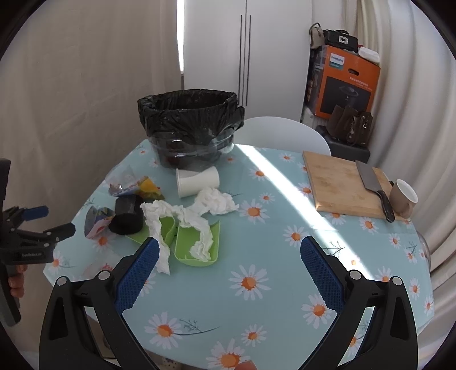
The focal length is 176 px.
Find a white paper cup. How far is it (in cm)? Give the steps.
Position in the image: (198, 180)
Edges: (176, 184), (219, 179)
Size in the image = √((219 − 176)² + (184 − 179)²) = 43 px
True size ≈ 9.3 cm
Distance = focal length × true size ÷ size in the image = 176 × 9.3 ÷ 43 = 38.1 cm
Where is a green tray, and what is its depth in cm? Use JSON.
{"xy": [185, 243], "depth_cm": 27.1}
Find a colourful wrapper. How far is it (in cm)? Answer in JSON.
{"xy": [96, 222], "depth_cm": 25.3}
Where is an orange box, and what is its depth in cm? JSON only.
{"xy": [344, 82], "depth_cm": 78.2}
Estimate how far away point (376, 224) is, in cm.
32.8
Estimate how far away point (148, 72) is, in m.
0.773
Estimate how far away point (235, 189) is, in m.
0.415
